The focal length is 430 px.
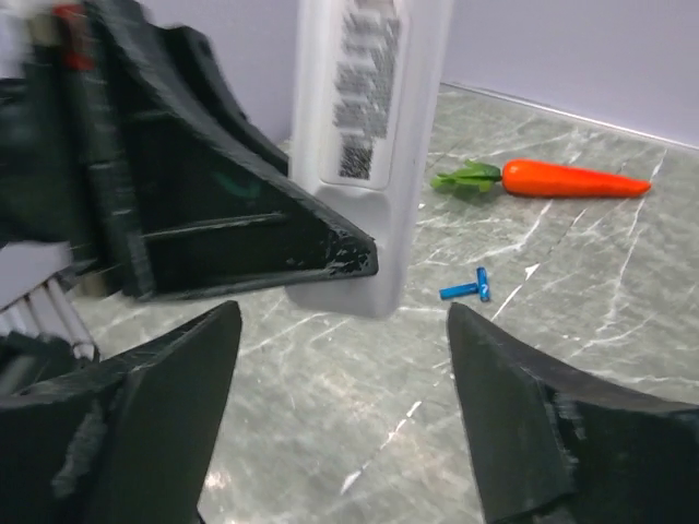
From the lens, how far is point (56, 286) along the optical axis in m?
0.65

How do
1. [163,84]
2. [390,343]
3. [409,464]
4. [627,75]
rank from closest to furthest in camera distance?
[163,84] → [409,464] → [390,343] → [627,75]

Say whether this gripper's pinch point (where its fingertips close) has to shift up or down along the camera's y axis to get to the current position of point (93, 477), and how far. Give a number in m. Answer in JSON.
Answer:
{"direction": "down", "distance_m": 0.017}

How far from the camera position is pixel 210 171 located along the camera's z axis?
0.492 ft

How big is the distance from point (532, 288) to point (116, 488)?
471 millimetres

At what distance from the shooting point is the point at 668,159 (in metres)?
0.57

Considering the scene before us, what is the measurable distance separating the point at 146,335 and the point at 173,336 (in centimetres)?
50.0

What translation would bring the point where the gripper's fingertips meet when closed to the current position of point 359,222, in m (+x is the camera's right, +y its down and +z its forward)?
(0.006, -0.032, 0.011)

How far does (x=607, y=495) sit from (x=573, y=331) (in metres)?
0.43

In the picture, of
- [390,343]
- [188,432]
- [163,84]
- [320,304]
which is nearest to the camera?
[188,432]

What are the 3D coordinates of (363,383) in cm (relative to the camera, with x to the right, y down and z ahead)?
(0.6, 12.9, 44.6)

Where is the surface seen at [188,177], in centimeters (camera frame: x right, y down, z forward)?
(-5.9, -2.9, 15.0)

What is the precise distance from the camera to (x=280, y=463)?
409mm

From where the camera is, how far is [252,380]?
1.558ft

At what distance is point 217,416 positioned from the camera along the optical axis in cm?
12.6

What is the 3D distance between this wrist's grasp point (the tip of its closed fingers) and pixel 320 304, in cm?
2.4

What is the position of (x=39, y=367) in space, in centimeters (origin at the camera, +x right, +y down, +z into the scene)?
(-28.1, 9.6, 37.6)

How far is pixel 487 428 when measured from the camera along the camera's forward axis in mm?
102

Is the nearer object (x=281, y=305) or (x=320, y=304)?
(x=320, y=304)

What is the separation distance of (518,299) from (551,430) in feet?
1.42

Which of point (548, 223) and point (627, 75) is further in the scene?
point (627, 75)

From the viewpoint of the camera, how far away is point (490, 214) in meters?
0.57

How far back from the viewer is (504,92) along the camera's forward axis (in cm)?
74.9

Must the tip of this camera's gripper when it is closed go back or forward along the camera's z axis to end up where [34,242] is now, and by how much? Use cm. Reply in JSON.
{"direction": "forward", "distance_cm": 2.9}

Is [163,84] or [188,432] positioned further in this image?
[163,84]

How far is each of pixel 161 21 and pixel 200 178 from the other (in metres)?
0.59

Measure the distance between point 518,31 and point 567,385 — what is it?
0.73 m
